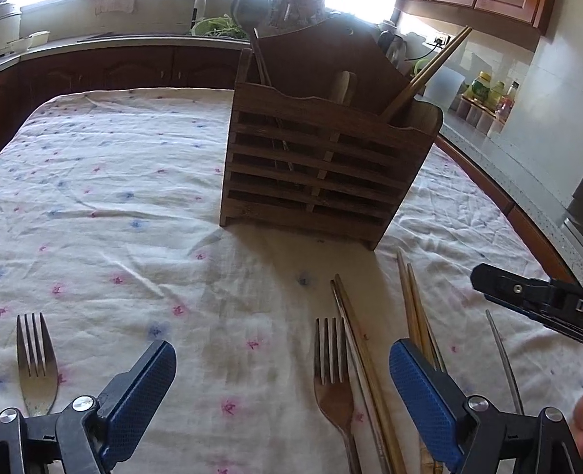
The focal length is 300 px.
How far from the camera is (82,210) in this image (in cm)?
21.0

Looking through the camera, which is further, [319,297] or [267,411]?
[319,297]

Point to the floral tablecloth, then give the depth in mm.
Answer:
(109, 213), 216 mm

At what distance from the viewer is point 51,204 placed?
20.6 centimetres

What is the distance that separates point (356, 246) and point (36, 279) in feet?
0.85

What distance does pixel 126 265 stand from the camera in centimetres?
18.5

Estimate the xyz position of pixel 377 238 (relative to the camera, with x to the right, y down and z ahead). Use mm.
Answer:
(77, 0, 262)

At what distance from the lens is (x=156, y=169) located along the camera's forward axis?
0.918 ft

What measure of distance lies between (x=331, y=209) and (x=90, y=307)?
194mm

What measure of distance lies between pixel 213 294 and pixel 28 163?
0.29 m

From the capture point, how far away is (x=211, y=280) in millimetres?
197

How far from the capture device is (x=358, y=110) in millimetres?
187

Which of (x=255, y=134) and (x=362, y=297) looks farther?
(x=362, y=297)

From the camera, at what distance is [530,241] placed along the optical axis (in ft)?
1.46

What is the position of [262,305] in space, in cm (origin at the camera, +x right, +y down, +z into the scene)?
(-1.9, 4.5, 19.3)

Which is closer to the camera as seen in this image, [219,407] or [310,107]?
[219,407]

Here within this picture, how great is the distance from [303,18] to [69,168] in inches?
57.42

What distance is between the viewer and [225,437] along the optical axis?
0.403 ft
